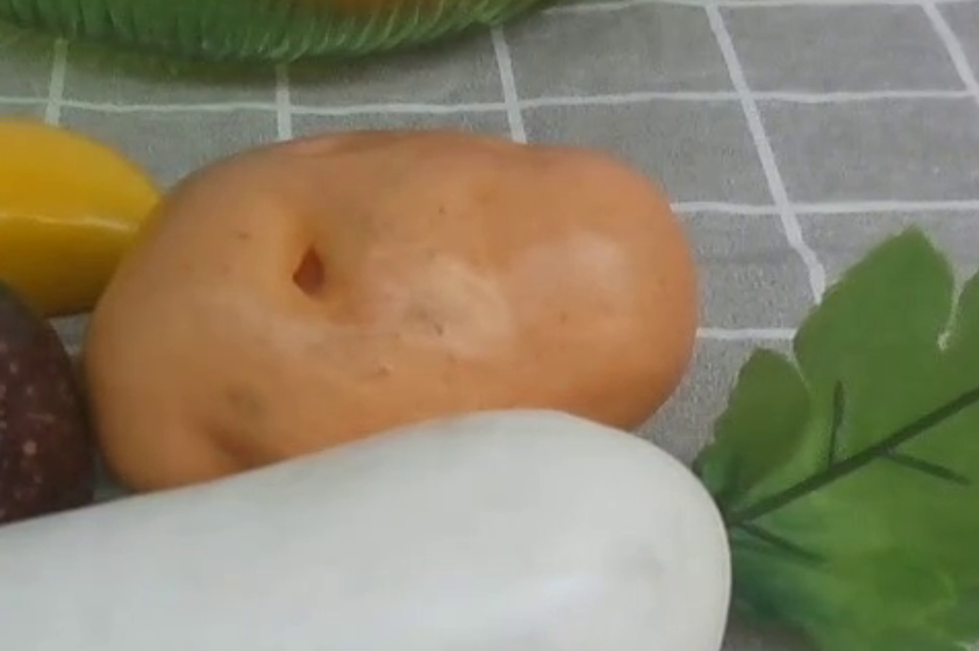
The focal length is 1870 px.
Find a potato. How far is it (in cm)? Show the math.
Pixel: (382, 279)
Endpoints: (87, 331), (690, 255)
Size in the image = √((690 − 87)² + (331 − 255)²) = 608 px
Real size ≈ 9.0 cm
Depth = focal length × real size ÷ size in the image = 1870 × 9.0 ÷ 608 = 27.7 cm
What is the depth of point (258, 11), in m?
0.377
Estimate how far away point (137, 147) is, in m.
0.386
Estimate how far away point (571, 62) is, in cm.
40.7
